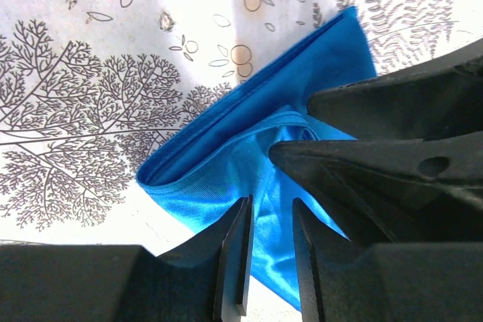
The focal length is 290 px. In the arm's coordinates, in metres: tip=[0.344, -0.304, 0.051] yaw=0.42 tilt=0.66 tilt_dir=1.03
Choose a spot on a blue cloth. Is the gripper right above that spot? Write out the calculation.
Blue cloth: pixel (211, 168)
Where the gripper would land: (252, 182)
Offset right in the picture ≈ -0.023 m
Offset up in the picture ≈ 0.016 m
Picture right, in the arm's axes = (cos(yaw), sin(yaw)) = (cos(0.42), sin(0.42)) = (0.913, 0.408)
Picture up, in the arm's axes = (-sin(yaw), cos(yaw)) = (-0.408, 0.913)
Move = offset right * picture right + offset up * picture up = -0.023 * (0.913, 0.408) + 0.016 * (-0.408, 0.913) = (-0.028, 0.005) m
Goal = tip + move = (0.344, -0.304) + (-0.028, 0.005) = (0.316, -0.299) m
Length of the move = sqrt((-0.028)^2 + 0.005^2) = 0.028 m
Lined up (within 0.02 m)? 0.028 >= 0.02, so no
